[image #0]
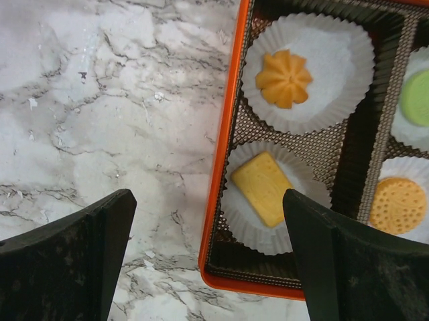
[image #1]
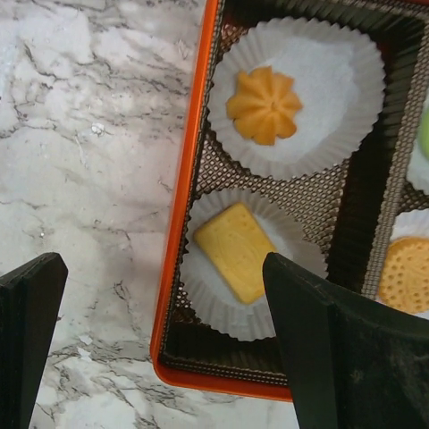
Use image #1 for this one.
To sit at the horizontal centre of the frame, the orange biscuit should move left.
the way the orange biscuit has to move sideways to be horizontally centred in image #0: left.
